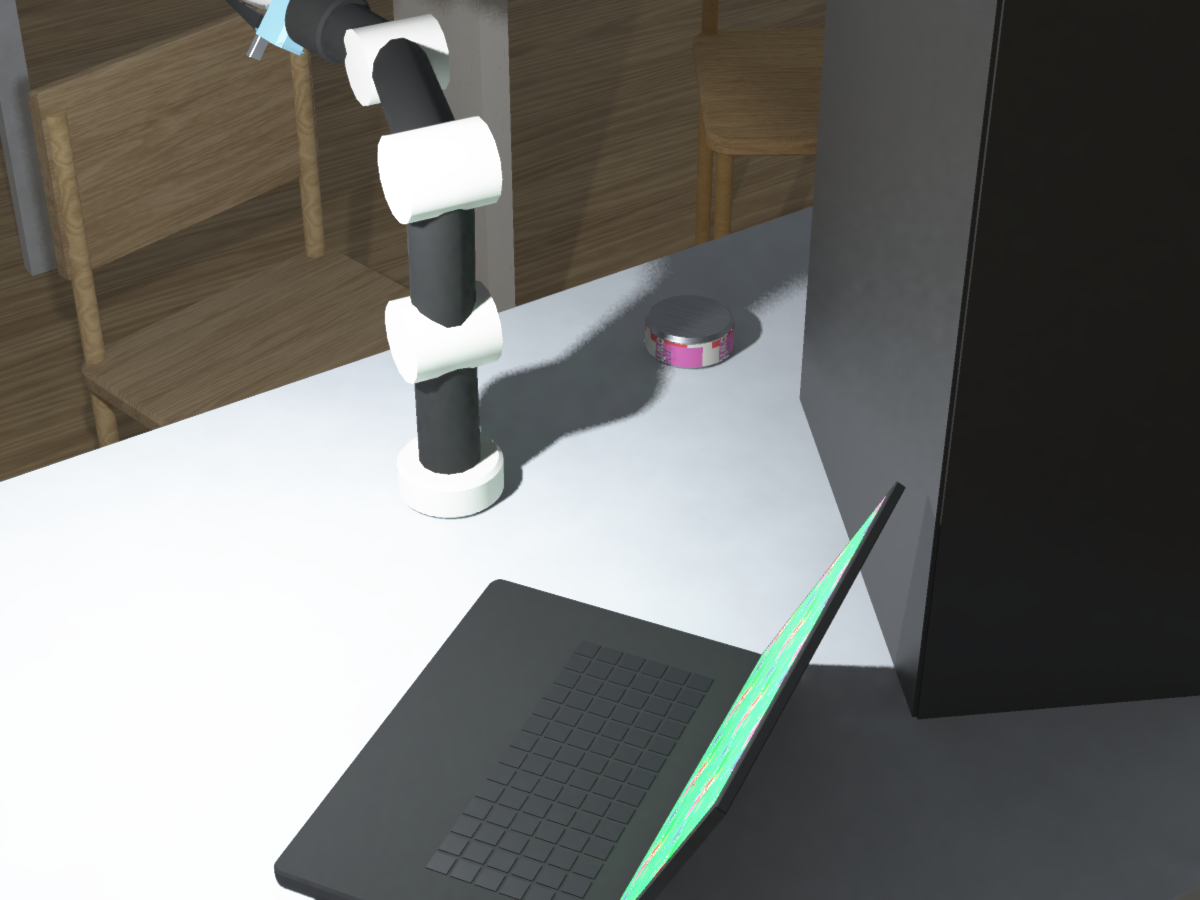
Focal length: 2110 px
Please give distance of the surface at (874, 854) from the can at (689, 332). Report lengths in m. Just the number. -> 0.64
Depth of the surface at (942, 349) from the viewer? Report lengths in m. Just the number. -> 1.45
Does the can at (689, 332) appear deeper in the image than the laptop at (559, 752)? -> Yes.
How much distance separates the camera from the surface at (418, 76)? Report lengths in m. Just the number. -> 1.78
